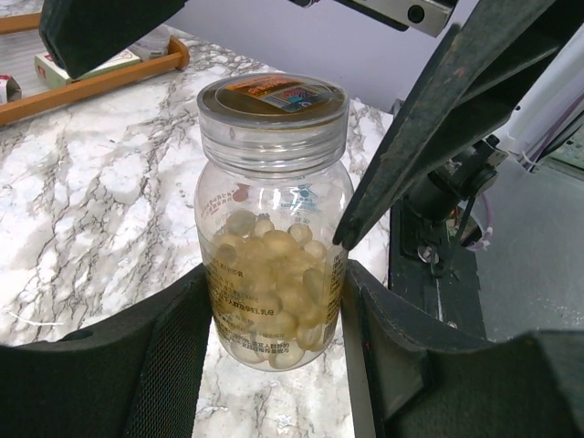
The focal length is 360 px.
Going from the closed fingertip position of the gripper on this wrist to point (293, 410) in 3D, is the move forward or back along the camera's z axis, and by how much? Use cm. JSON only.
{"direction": "forward", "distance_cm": 15.4}

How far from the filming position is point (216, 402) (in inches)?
11.34

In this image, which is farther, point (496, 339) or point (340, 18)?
point (340, 18)

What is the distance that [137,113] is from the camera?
482mm

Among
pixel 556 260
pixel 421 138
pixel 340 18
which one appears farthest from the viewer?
pixel 340 18

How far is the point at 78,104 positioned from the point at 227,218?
47.3 centimetres

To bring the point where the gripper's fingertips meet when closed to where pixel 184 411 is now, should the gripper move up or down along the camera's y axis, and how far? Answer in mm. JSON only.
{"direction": "down", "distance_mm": 36}

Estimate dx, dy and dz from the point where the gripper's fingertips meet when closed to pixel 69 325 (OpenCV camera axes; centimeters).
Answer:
(-17.9, 6.5, 14.3)

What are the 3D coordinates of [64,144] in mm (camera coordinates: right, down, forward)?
(-268, -92, 410)

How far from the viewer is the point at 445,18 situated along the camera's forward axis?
0.382ft

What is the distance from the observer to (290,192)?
92 millimetres

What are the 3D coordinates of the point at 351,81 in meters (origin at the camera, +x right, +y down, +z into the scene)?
(0.113, -0.284, 0.712)

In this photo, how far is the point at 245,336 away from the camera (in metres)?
0.116

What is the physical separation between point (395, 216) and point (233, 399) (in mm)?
319

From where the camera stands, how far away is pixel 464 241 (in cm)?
51.2

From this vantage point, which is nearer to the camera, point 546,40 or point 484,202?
point 546,40

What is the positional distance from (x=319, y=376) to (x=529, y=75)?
294 mm

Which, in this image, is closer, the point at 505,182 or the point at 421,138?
the point at 421,138

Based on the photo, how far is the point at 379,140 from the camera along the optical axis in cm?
62.4

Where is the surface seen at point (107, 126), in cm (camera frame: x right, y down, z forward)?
(-23.9, -12.4, 45.0)

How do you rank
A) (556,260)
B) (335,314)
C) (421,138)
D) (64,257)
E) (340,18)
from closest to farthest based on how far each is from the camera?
(421,138) → (335,314) → (64,257) → (556,260) → (340,18)

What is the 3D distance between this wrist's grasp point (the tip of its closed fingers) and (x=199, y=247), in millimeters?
246

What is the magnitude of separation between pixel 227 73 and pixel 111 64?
0.198 m

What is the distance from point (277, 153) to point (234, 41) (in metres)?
0.706

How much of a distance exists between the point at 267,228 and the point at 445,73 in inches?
2.13

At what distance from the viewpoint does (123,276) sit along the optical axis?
332mm

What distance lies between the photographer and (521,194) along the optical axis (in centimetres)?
64.8
